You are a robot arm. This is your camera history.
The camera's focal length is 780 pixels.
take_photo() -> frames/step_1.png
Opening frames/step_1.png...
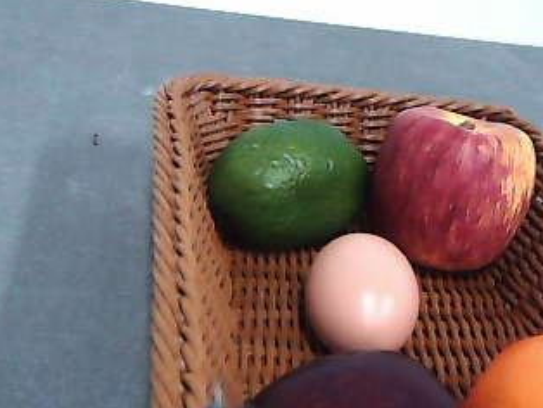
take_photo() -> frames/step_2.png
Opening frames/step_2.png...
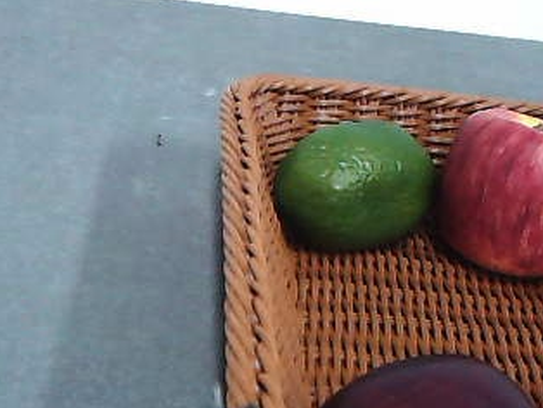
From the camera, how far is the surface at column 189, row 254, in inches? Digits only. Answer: 14.4
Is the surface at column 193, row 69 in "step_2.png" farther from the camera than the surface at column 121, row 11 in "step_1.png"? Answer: no
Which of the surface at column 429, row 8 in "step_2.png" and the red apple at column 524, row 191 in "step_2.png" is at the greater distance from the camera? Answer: surface at column 429, row 8 in "step_2.png"
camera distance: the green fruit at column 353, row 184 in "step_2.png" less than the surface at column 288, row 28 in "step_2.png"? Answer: yes
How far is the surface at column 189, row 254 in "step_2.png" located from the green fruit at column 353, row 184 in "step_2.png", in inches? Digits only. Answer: 3.4
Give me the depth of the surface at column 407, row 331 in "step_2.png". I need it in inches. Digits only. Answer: 12.7
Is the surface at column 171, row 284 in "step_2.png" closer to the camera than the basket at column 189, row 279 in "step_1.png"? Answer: no
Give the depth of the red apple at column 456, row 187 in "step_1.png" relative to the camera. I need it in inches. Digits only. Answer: 13.3
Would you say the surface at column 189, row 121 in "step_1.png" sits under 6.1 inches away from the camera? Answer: no
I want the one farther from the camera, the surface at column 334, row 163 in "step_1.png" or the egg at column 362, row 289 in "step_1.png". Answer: surface at column 334, row 163 in "step_1.png"
